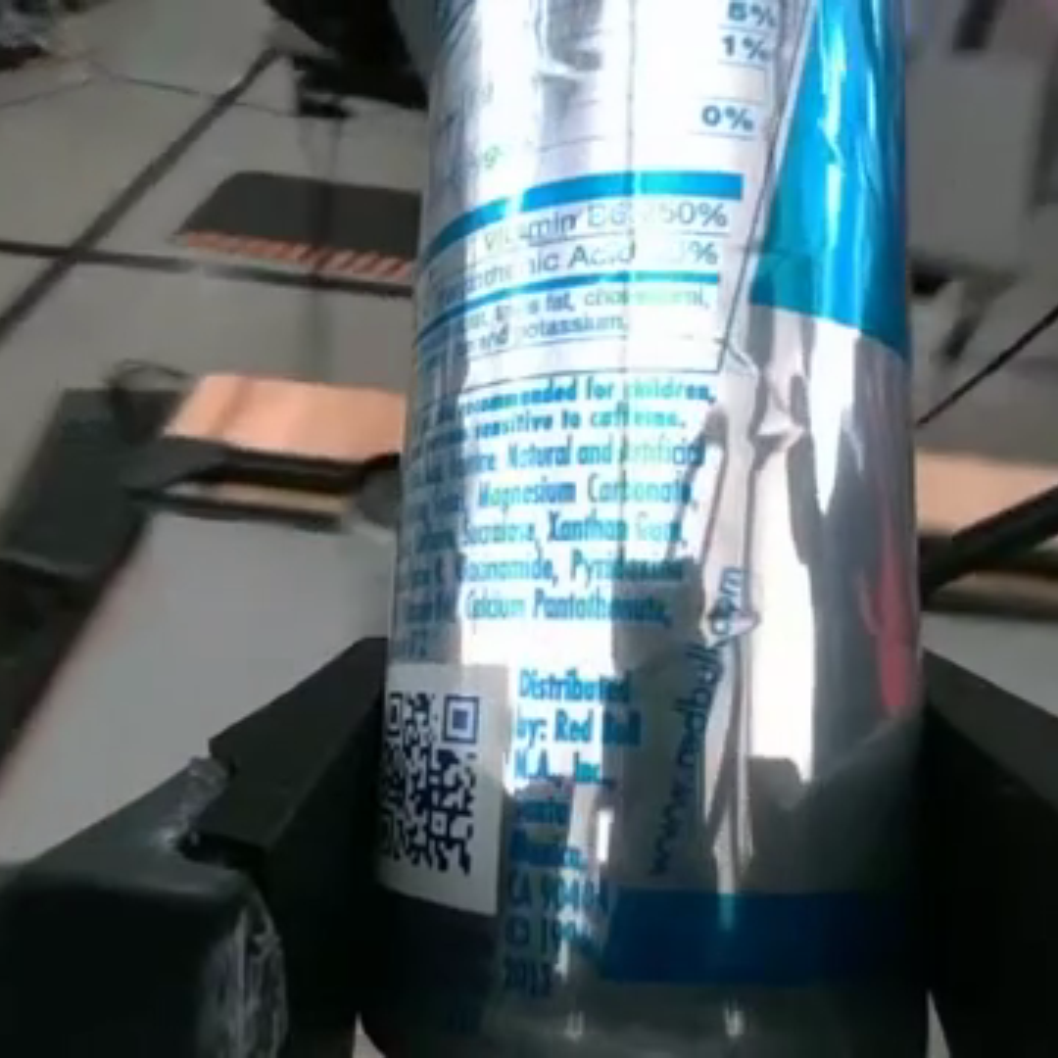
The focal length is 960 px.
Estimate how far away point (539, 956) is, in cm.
7.3
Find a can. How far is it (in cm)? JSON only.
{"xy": [656, 659], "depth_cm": 7.6}
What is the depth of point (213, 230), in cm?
264.9
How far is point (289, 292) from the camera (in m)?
2.44
